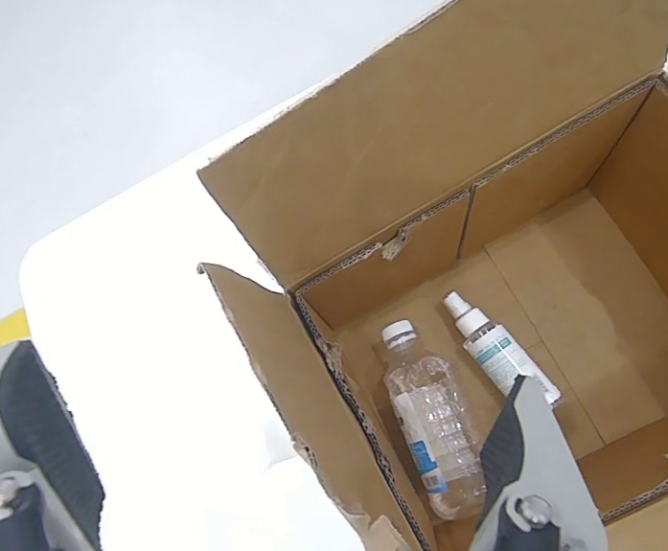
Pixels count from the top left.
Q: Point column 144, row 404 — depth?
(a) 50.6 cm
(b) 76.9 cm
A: a
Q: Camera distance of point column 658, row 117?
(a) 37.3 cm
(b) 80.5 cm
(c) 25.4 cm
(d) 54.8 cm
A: a
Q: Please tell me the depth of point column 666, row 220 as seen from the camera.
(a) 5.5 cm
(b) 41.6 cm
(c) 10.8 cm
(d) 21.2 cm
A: b
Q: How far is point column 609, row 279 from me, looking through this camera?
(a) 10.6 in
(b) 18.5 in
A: b
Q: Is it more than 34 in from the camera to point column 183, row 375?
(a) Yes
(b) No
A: b
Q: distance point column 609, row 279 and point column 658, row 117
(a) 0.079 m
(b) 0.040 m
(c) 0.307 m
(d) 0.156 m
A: d
